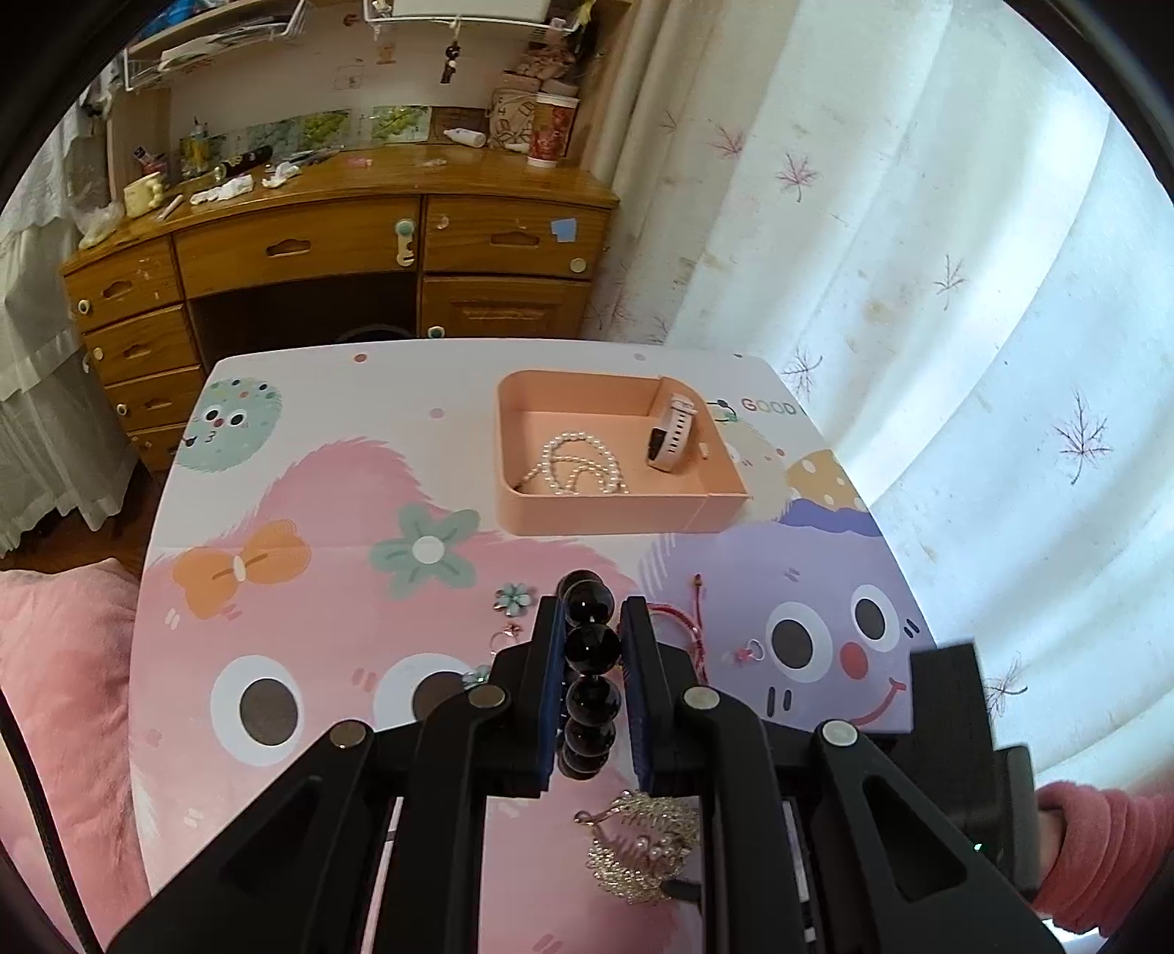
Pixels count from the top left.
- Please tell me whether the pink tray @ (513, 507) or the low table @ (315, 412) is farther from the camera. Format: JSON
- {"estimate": "low table"}
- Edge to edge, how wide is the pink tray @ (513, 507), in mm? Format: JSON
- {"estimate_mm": 182}
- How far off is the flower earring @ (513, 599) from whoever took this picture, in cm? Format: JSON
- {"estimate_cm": 27.2}
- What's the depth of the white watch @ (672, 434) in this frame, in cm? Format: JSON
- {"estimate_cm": 33.8}
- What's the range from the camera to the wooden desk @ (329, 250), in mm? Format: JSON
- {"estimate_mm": 607}
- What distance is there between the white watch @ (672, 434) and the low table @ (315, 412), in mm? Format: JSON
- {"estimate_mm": 298}
